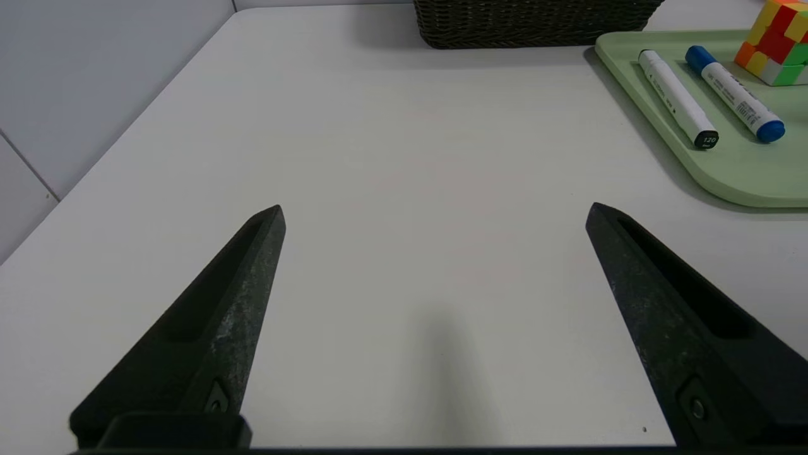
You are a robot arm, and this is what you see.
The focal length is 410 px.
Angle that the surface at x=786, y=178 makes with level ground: 1°
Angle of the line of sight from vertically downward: 43°
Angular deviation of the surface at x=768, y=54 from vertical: 0°
